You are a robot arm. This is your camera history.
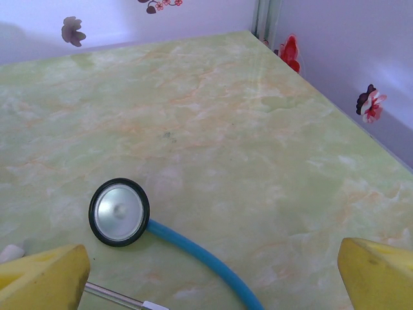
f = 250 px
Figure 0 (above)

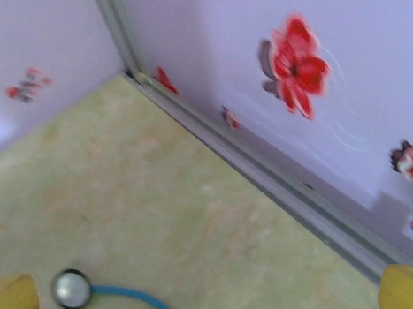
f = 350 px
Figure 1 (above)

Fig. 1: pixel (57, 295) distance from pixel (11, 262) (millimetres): 99
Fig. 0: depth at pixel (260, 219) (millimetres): 183
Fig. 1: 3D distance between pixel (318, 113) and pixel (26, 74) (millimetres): 453
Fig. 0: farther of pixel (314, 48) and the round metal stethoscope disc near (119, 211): pixel (314, 48)
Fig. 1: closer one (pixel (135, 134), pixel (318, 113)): pixel (318, 113)
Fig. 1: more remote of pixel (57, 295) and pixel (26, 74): pixel (26, 74)
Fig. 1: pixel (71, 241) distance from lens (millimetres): 430
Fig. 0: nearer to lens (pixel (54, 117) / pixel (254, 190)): pixel (254, 190)
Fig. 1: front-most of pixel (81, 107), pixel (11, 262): pixel (11, 262)
